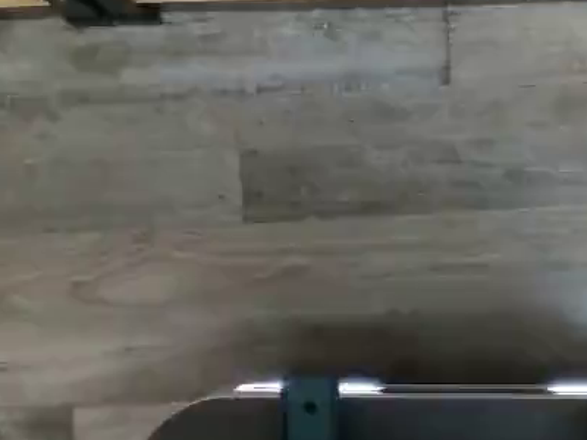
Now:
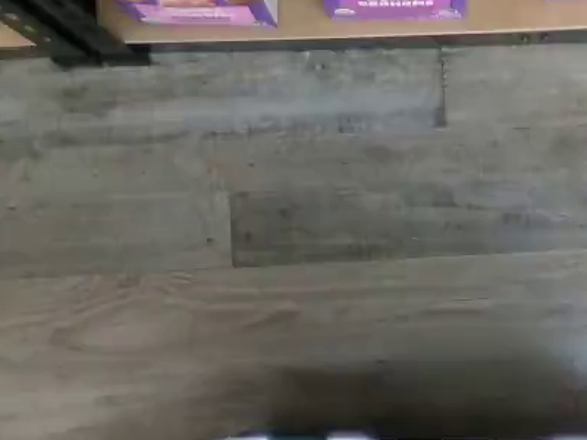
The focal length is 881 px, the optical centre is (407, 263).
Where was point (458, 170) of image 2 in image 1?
[463, 128]
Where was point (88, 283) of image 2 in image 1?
[104, 239]
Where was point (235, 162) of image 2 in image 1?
[245, 120]
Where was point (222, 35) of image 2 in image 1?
out of view
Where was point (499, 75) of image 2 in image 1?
[504, 34]
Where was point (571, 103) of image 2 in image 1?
[574, 61]
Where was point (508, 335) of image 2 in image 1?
[511, 288]
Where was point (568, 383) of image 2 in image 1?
[570, 335]
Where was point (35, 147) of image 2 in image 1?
[51, 106]
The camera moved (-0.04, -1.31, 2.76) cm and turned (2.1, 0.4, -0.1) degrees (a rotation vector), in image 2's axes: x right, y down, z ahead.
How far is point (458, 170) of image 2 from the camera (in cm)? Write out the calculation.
Same point in image 1: (463, 128)
Lens distortion: small
Corrected for the turn = (463, 128) rotated by (-2.1, -0.4, 0.1) degrees = (457, 161)
Parallax in y = 161 - 170 = -9 px, too small to triangulate
Estimated depth ≈ 96.2 cm
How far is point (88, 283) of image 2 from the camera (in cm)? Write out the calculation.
Same point in image 1: (104, 239)
Lens distortion: small
Corrected for the turn = (104, 239) rotated by (-2.1, -0.4, 0.1) degrees = (97, 271)
Parallax in y = 271 - 283 = -12 px
Pixels from centre = 271 - 263 = 8 px
Depth = (focal length * move down - pixels from centre * move ahead) / parallax = (881 * (-1.31) - 8 * 2.76) / (-12) = (-1154.11 - 22.08) / (-12) = -1176.19 / (-12) = 98.0 cm
